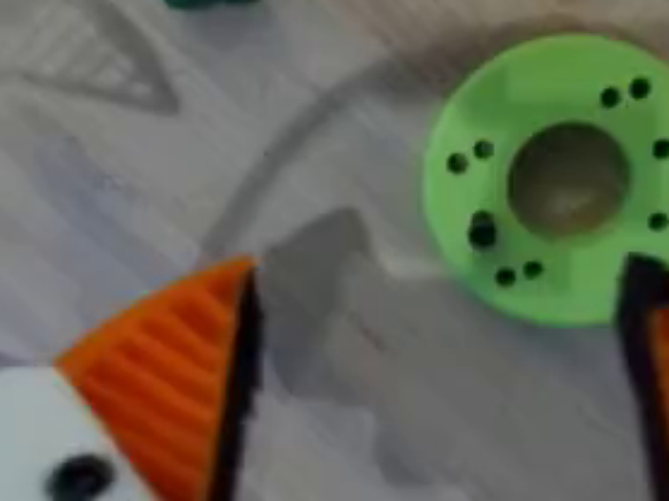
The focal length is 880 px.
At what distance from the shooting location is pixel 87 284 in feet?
1.01

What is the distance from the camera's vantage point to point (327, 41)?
0.28 meters

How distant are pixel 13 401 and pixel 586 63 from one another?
0.567ft

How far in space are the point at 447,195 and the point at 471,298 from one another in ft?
0.14

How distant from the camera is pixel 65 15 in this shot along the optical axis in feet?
0.95

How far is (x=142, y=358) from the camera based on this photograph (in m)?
0.18

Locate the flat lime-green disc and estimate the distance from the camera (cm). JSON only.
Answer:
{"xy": [583, 274], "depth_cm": 25.8}

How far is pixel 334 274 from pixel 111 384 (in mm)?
124

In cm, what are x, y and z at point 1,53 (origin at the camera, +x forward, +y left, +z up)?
(29.6, 10.7, 6.4)

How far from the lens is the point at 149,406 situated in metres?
0.17

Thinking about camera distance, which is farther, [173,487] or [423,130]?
[423,130]

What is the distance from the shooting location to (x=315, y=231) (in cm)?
28.9

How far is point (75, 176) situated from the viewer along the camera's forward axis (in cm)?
30.0

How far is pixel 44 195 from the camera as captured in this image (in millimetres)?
303

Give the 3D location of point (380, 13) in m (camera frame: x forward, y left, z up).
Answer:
(0.272, -0.014, 0.074)

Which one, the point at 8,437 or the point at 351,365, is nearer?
the point at 8,437

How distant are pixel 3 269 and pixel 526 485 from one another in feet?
0.63

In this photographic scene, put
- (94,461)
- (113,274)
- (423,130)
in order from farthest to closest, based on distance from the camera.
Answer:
(113,274)
(423,130)
(94,461)
